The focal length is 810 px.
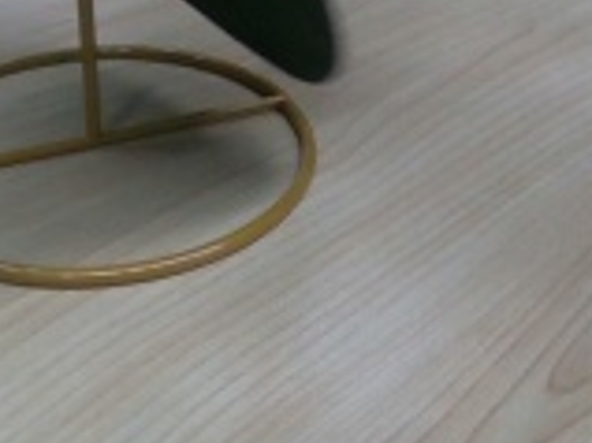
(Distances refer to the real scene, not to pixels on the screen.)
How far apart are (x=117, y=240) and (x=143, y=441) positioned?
0.079m

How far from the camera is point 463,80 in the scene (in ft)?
1.176

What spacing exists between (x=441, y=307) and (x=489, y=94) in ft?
0.463

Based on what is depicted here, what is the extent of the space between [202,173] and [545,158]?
0.419 feet

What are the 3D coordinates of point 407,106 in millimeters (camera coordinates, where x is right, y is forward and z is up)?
(45, 337, 47)

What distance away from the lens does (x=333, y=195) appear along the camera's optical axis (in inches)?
11.04

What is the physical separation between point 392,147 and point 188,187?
81 mm

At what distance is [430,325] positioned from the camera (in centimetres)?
23.1

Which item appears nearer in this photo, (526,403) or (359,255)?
(526,403)

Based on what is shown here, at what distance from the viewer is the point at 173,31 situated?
38.5cm

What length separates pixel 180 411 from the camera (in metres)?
0.199

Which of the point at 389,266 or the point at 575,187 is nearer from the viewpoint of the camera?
the point at 389,266

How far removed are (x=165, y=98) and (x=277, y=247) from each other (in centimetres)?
10.7

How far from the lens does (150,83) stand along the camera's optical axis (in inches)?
13.39

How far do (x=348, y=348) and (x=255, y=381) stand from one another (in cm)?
2.9

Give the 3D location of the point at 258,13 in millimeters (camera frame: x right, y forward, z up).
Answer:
(-11, 235, 61)

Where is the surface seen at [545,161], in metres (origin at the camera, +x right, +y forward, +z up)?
(0.091, 0.307, 0.022)

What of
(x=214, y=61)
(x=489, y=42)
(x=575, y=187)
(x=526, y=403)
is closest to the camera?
(x=526, y=403)

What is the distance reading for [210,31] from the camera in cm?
38.7

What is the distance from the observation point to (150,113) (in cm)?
31.8

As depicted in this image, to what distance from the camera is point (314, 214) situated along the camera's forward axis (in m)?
0.272

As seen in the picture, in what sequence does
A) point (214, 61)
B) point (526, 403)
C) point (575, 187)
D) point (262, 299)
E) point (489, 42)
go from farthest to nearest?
1. point (489, 42)
2. point (214, 61)
3. point (575, 187)
4. point (262, 299)
5. point (526, 403)

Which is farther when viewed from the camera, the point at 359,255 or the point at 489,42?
the point at 489,42
